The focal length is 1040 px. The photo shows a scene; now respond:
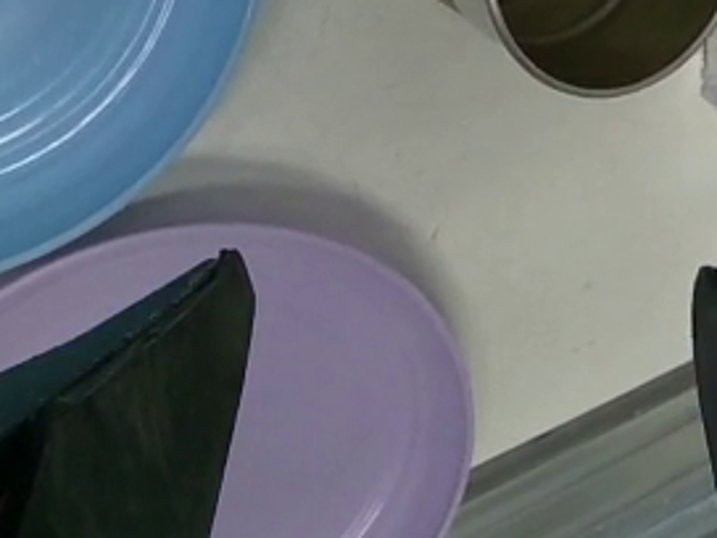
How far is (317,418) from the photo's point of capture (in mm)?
381

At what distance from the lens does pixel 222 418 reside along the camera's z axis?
0.145 meters

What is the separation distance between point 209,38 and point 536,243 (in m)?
0.154

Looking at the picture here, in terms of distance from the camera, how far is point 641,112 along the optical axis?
37.5 centimetres

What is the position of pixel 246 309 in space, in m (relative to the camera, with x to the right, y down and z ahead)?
(-0.016, 0.006, 0.157)

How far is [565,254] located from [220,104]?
14.8 cm

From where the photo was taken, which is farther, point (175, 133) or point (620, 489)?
point (620, 489)

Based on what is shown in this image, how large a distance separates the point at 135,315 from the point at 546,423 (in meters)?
0.326

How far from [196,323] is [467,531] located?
32.9 centimetres

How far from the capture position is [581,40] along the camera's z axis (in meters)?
0.295

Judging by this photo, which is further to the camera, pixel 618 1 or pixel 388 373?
pixel 388 373

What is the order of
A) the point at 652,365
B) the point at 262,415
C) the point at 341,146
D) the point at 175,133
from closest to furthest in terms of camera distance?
the point at 175,133 < the point at 341,146 < the point at 262,415 < the point at 652,365

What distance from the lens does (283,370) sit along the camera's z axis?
0.365 metres

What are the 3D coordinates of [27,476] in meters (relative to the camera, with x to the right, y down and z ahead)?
(-0.026, 0.017, 0.091)

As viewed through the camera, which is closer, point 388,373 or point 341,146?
point 341,146

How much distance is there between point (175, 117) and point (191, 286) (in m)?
0.168

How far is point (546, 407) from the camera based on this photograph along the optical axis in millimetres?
426

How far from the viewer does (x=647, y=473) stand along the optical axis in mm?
461

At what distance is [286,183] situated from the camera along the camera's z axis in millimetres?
342

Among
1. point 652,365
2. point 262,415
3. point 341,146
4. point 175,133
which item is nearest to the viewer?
point 175,133

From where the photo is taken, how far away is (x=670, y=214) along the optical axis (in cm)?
40.2

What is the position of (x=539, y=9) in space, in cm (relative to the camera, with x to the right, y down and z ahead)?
(5.8, -8.4, 32.3)

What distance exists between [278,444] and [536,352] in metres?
0.106
